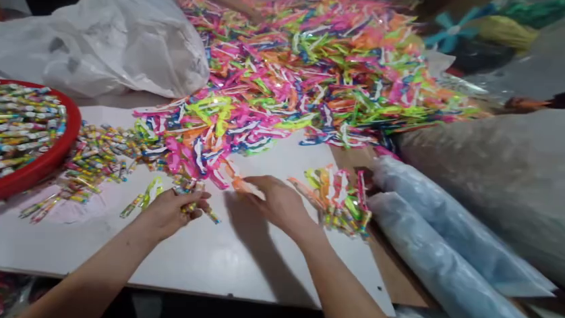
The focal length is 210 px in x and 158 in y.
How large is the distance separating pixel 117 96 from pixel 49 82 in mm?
197

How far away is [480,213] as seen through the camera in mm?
616

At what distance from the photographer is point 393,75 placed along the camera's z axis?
819mm

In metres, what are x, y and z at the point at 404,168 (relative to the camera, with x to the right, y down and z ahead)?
(0.267, 0.023, 0.626)

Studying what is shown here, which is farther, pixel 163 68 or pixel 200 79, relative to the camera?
pixel 200 79

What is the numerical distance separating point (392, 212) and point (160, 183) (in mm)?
469

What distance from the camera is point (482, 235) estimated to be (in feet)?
1.79

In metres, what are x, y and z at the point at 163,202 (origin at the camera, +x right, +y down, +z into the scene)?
(-0.181, 0.090, 0.300)

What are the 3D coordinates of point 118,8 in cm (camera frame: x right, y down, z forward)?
(-43.3, -55.1, 41.0)

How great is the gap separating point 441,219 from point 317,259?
0.35 metres

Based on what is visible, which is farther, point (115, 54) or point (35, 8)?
point (35, 8)

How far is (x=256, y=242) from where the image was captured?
1.371ft

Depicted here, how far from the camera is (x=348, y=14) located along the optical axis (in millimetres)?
843

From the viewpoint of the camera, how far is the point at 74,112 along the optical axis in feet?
1.00

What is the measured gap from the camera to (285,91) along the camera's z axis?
30.09 inches

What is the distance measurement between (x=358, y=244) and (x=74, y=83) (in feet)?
2.56

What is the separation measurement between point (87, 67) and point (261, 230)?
590 millimetres

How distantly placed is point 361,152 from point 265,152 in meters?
0.33

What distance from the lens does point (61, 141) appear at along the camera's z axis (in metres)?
0.27

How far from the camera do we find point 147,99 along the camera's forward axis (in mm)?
531
